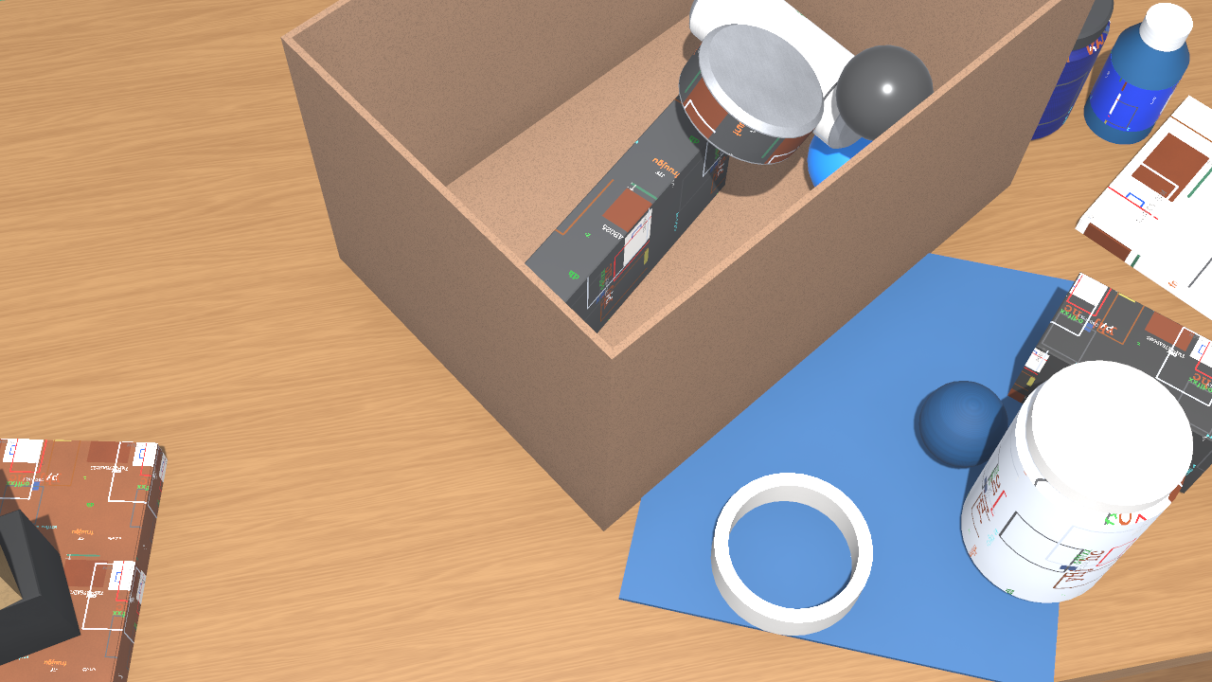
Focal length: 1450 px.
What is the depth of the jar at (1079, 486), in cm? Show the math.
Physical span ≈ 8.7 cm
Edge pixels: (1011, 422), (1136, 539)
Span in the image = √((1136 − 1011)² + (539 − 422)²) = 171 px
Depth = focal length × physical span / span in the image = 1450 × 8.7 / 171 = 73.8 cm
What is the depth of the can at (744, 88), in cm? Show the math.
Physical span ≈ 8.2 cm
Edge pixels: (696, 50), (805, 137)
Span in the image = √((805 − 696)² + (137 − 50)²) = 139 px
Depth = focal length × physical span / span in the image = 1450 × 8.2 / 139 = 85.5 cm
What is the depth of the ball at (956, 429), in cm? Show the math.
Physical span ≈ 5.1 cm
Edge pixels: (939, 458), (984, 386)
Span in the image = √((984 − 939)² + (458 − 386)²) = 85 px
Depth = focal length × physical span / span in the image = 1450 × 5.1 / 85 = 87.0 cm
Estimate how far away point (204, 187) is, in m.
0.98
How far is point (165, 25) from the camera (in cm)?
105.3
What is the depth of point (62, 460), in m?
0.86
